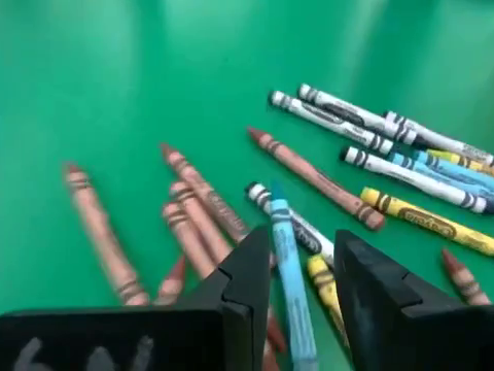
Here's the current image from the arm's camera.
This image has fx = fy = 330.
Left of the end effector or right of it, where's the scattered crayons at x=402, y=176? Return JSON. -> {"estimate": "right"}
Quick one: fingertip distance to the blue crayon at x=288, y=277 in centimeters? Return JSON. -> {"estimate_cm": 3.6}
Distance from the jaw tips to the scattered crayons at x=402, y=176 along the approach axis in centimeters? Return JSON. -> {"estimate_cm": 7.7}
